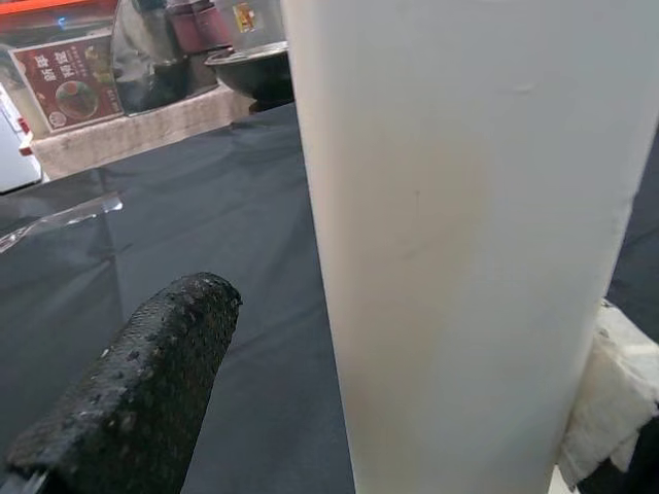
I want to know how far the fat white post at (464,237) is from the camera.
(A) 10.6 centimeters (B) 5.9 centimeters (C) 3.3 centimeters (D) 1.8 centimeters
B
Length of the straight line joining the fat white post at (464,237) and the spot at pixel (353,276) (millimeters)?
18 millimeters.
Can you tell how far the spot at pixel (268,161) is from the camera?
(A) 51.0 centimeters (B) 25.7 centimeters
A
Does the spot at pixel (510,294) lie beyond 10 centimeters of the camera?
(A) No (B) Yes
A
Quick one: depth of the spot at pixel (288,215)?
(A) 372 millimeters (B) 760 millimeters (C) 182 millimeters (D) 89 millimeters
A
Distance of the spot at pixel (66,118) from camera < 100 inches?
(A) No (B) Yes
B
